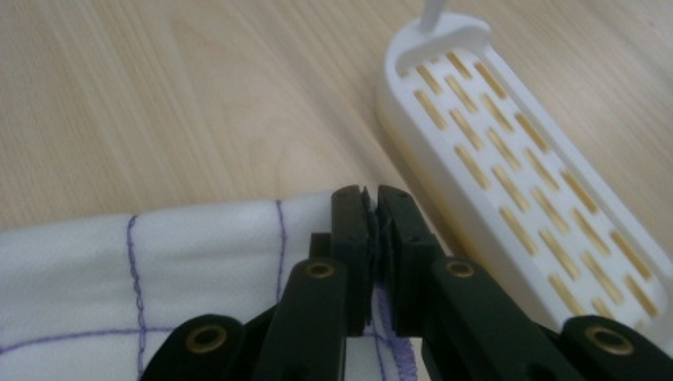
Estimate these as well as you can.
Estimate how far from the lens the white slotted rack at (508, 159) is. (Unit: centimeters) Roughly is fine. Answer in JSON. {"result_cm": 15}
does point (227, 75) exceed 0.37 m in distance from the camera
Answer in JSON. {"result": false}
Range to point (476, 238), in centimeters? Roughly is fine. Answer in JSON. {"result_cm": 13}
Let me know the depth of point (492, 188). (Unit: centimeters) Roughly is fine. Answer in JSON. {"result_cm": 14}
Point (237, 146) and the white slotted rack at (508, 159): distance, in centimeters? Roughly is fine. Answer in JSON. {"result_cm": 12}
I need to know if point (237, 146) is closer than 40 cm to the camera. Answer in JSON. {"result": true}
